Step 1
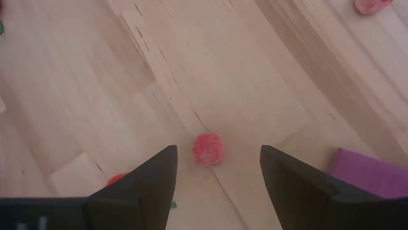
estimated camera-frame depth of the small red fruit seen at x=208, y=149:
176 millimetres
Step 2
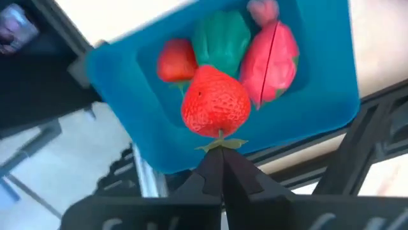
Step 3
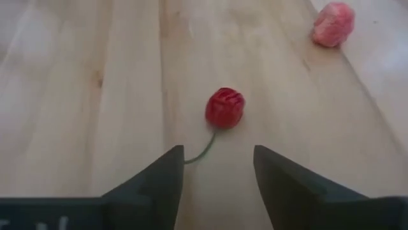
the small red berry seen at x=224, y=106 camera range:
123 millimetres
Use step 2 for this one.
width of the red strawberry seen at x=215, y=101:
36 millimetres
